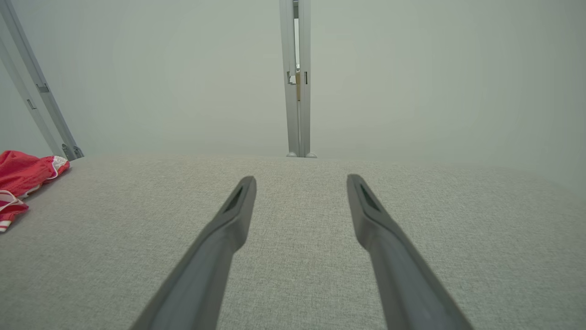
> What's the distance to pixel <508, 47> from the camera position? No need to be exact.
~54 centimetres
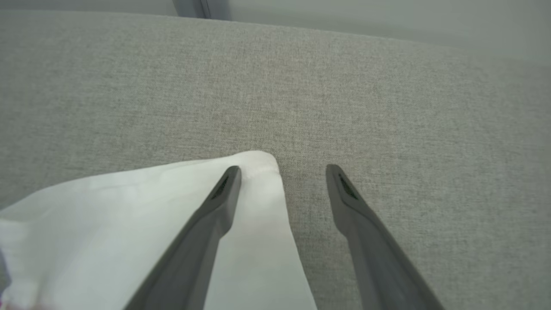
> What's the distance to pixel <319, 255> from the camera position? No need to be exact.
~11 centimetres
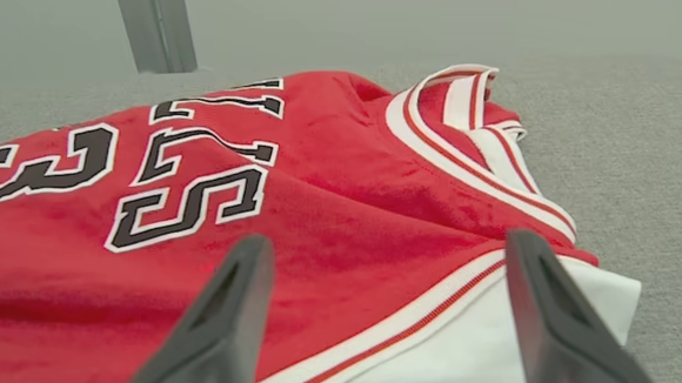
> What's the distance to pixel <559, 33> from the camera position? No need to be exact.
~74 centimetres
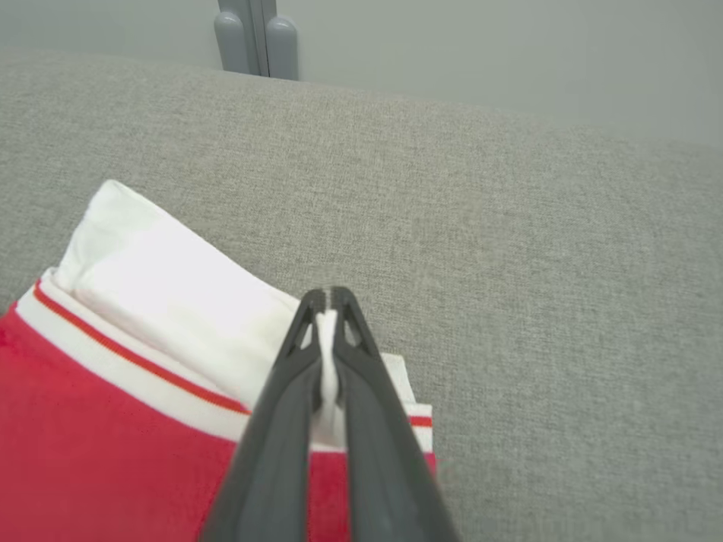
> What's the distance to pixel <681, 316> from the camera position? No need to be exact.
~19 centimetres
